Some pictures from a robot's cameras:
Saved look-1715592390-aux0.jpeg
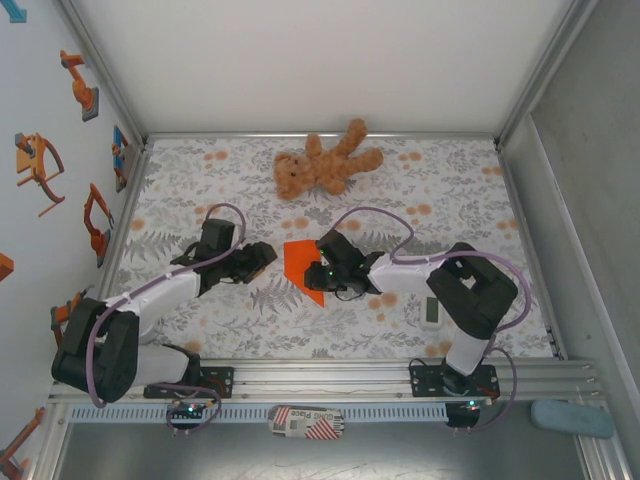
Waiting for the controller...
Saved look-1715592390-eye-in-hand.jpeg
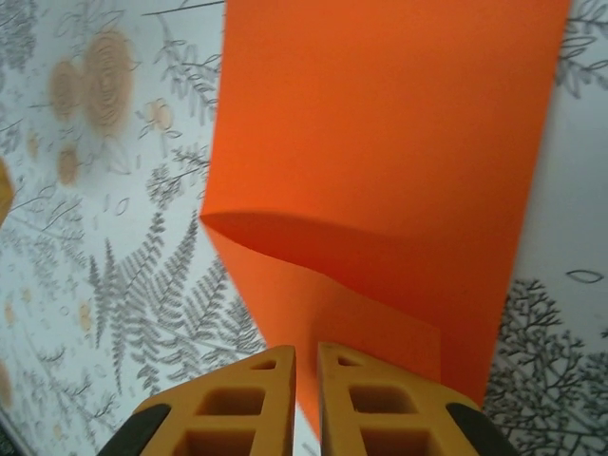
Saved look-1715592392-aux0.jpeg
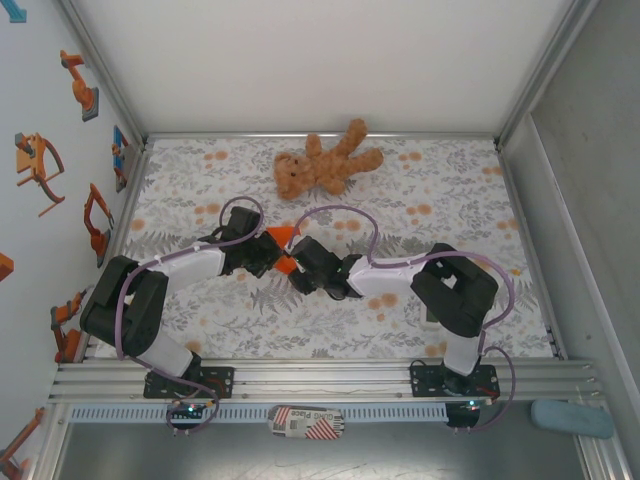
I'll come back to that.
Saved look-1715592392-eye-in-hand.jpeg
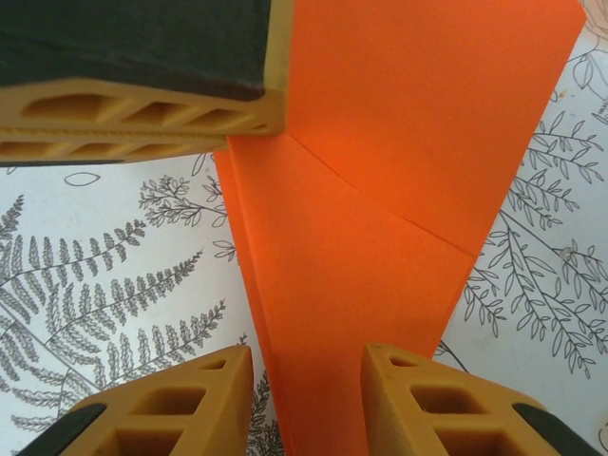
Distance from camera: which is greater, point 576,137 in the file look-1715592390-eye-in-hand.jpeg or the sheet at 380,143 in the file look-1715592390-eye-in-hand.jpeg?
the sheet at 380,143 in the file look-1715592390-eye-in-hand.jpeg

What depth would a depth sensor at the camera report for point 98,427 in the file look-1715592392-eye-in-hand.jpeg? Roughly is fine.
around 2 inches

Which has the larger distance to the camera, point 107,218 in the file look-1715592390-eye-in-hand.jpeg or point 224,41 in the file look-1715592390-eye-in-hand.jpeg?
point 107,218 in the file look-1715592390-eye-in-hand.jpeg

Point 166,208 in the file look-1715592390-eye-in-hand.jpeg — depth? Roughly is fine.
around 6 inches

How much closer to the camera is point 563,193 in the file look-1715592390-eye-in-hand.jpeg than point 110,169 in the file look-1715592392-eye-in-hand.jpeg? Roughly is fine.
2 inches

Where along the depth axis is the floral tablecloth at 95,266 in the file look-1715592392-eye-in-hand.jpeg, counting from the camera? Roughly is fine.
around 5 inches

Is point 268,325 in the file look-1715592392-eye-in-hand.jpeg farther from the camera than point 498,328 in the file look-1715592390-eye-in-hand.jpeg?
yes

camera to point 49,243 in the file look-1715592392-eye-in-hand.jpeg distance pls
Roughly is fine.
around 5 inches

